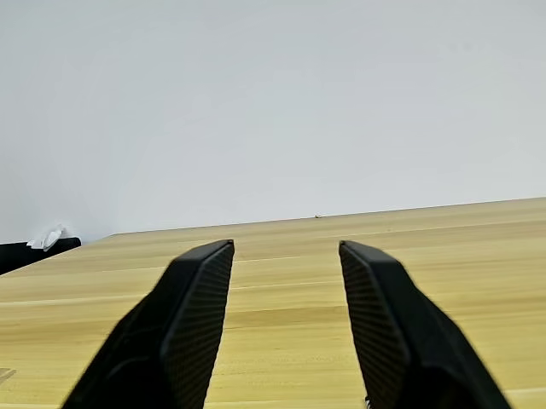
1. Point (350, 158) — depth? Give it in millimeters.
716 mm
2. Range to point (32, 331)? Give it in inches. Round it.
12 in
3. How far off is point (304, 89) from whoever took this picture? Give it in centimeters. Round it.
68 cm
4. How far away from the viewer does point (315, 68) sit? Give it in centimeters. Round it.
66 cm
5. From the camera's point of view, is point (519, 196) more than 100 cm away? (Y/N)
N
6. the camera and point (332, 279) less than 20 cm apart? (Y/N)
N
